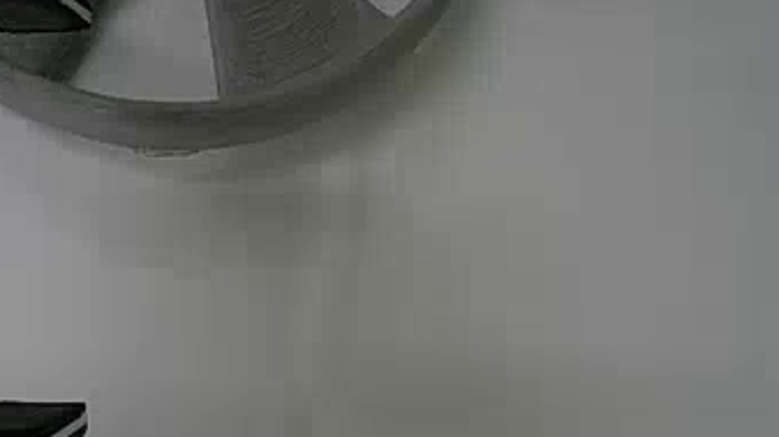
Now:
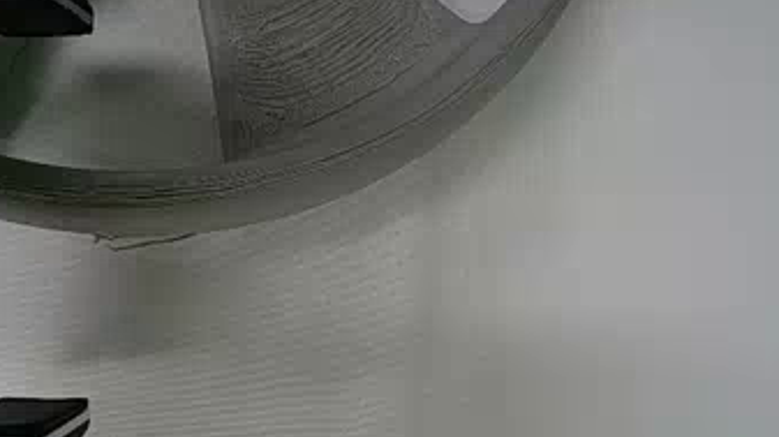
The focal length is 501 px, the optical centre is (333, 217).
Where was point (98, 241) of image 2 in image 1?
[133, 163]
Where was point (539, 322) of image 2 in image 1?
[444, 231]
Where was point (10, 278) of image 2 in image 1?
[73, 187]
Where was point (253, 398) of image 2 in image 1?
[239, 275]
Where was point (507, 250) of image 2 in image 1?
[421, 180]
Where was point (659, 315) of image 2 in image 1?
[532, 229]
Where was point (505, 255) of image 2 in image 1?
[419, 183]
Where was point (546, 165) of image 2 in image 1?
[451, 120]
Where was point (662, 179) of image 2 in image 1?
[536, 133]
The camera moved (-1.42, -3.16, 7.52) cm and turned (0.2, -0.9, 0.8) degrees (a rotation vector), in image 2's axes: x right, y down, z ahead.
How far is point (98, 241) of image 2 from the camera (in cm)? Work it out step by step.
In image 1: (133, 163)
Lens distortion: small
Corrected for the turn = (133, 163) rotated by (-0.2, 0.9, -0.8) degrees = (141, 168)
Parallax in y = 168 - 241 = -73 px
Pixels from centre = 168 - 217 = -49 px
Depth = (focal length * move down - pixels from centre * move ahead) / parallax = (501 * (-3.16) - (-49) * 7.52) / (-73) = (-1583.16 - (-368.48)) / (-73) = -1214.68 / (-73) = 16.6 cm
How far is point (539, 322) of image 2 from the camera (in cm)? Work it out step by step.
In image 1: (444, 231)
Lens distortion: small
Corrected for the turn = (444, 231) rotated by (-0.2, 0.9, -0.8) degrees = (452, 231)
Parallax in y = 231 - 322 = -91 px
Pixels from centre = 231 - 217 = 14 px
Depth = (focal length * move down - pixels from centre * move ahead) / parallax = (501 * (-3.16) - 14 * 7.52) / (-91) = (-1583.16 - 105.28) / (-91) = -1688.44 / (-91) = 18.6 cm
